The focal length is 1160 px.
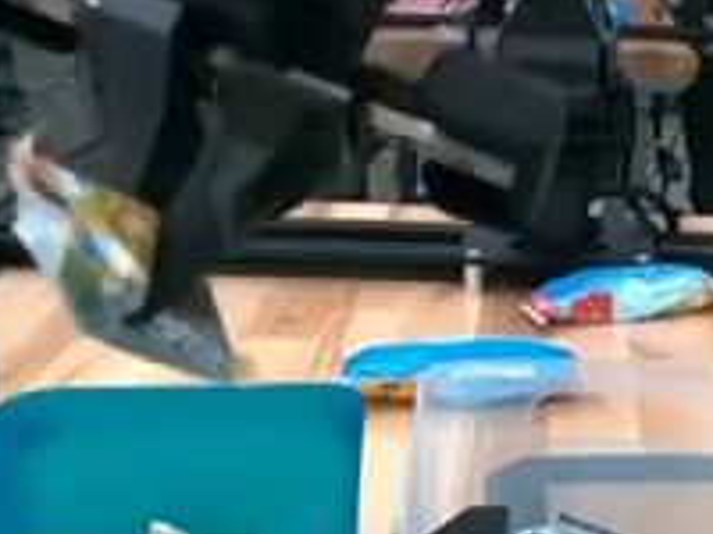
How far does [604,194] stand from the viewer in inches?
29.26

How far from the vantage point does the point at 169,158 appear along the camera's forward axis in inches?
13.31

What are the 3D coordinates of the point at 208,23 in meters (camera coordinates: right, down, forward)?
(-0.038, -0.066, 0.338)

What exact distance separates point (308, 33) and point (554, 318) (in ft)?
1.222

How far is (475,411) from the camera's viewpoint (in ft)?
1.863

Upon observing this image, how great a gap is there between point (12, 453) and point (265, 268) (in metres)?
0.376

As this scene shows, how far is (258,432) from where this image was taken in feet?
1.447

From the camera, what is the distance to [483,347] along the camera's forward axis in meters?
0.603

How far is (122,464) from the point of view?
44.4cm

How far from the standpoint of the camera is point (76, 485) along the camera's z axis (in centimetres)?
44.3

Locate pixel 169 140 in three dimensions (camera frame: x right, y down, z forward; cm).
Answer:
(-4.9, -3.4, 33.7)

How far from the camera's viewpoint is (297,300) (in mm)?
735

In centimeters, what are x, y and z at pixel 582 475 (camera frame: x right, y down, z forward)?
(10.0, 9.2, 49.8)

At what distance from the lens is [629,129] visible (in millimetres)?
718
